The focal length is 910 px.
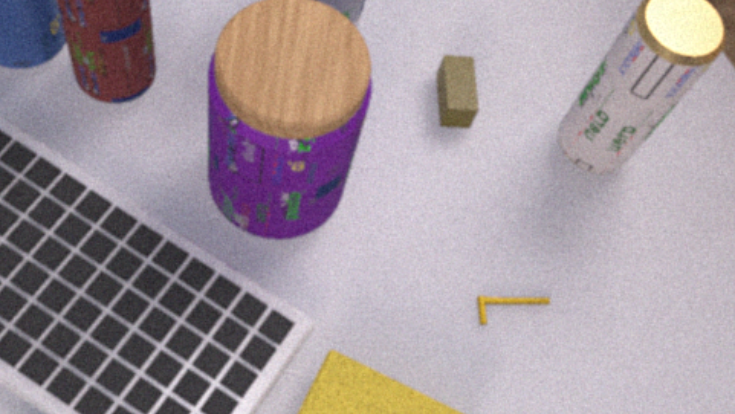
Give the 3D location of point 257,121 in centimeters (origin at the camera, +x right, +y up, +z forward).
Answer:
(-5.5, 4.2, 45.1)

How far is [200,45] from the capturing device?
62.3 cm

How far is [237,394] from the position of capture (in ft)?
1.657

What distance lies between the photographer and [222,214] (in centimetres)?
57.0

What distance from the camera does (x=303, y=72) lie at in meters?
0.463

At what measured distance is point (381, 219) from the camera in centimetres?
58.7

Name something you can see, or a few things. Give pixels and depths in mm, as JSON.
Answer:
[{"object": "block", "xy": [457, 92], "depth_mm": 611}, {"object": "hex key", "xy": [506, 300], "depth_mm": 570}]

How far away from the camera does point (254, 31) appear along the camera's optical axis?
469 mm

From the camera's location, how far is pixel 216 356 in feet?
1.679

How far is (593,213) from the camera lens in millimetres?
614
